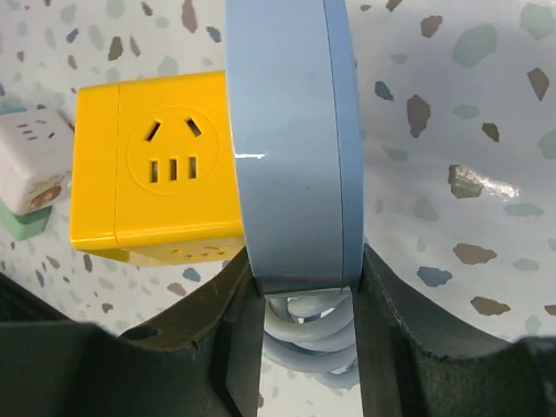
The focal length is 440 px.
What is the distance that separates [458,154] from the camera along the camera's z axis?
20.5cm

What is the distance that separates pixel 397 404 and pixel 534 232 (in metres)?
0.16

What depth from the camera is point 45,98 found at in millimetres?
373

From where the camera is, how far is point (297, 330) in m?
0.16

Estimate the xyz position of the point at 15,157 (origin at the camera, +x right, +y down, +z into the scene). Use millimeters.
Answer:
(-186, -37, 323)

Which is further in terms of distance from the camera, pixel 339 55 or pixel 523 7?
pixel 523 7

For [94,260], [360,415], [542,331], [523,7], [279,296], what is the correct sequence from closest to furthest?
[279,296] → [523,7] → [542,331] → [360,415] → [94,260]

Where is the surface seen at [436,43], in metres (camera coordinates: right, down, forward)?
(0.073, -0.076, 0.193)

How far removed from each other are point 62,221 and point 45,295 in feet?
0.40

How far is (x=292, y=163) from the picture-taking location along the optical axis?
9.4 centimetres

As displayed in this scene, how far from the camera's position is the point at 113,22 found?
0.30 m

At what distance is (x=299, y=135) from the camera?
3.65 inches

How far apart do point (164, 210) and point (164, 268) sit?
0.24m

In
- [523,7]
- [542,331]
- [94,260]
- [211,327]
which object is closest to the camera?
[211,327]

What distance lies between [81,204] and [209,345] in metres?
0.09

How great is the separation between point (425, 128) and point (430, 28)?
1.84 inches

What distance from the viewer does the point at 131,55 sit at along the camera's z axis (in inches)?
11.90

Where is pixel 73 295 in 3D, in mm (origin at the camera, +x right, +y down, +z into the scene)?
(-209, 89, 463)

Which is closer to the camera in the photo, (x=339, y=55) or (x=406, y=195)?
(x=339, y=55)

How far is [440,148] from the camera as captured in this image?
8.21 inches

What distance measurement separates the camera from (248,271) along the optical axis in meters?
0.12

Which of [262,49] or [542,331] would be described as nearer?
[262,49]

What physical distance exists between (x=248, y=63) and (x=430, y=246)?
0.558 ft
